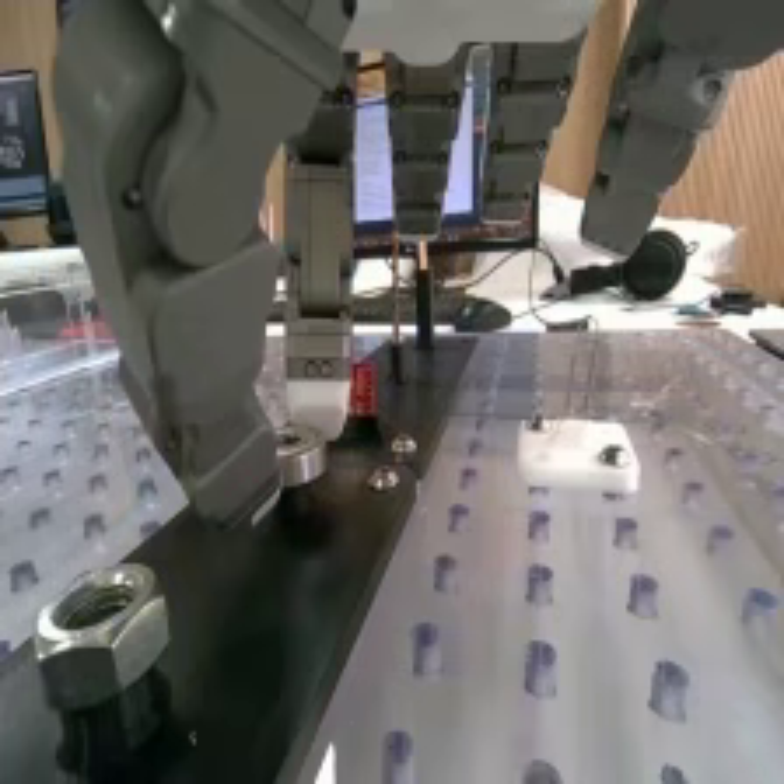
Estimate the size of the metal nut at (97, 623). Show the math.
Real size ≈ 2.0 cm
Edges: (83, 580), (119, 689)
Size in the image = √((119 − 83)² + (689 − 580)²) = 115 px
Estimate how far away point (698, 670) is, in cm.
9.4
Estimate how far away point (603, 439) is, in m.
0.17
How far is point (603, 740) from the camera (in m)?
0.08
